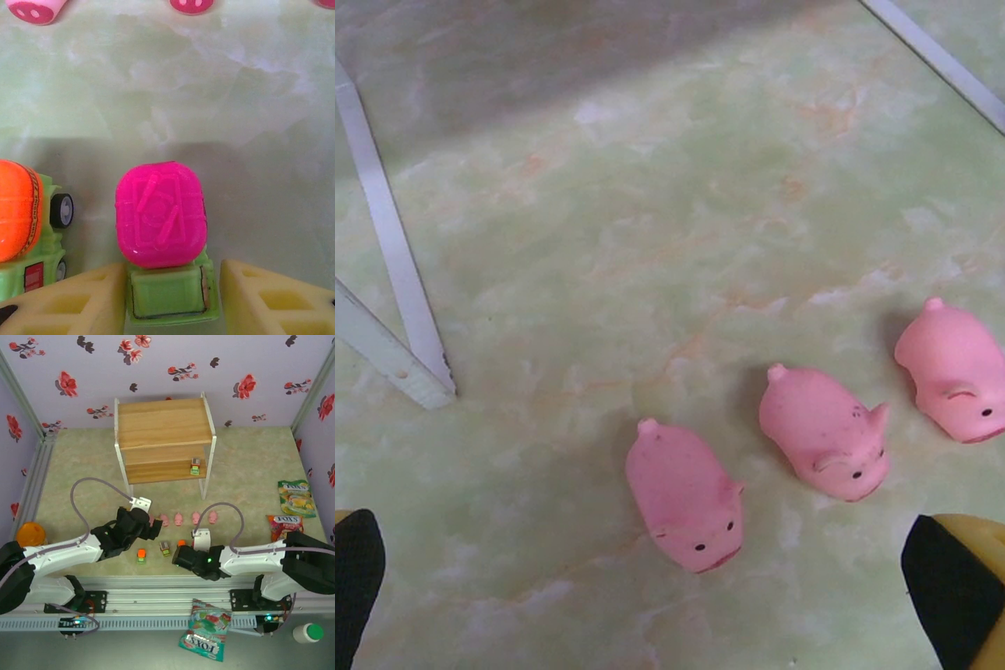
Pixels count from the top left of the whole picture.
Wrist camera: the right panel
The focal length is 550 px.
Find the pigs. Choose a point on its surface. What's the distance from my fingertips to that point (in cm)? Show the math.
Where the fingertips would meet: pixel (644, 506), depth ~ 9.5 cm
Pigs: pixel (682, 496), depth ~ 16.6 cm
Ahead = object depth - fingertip depth = 16.6 - 9.5 = 7.1 cm
Right of the fingertips ~ 1.3 cm
Down from the fingertips ~ 1.9 cm
Distance = sqrt(ahead**2 + right**2 + down**2) = sqrt(7.1**2 + 1.3**2 + 1.9**2) = 7.5 cm
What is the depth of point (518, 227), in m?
0.247
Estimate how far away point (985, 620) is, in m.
0.074
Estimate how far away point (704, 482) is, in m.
0.168
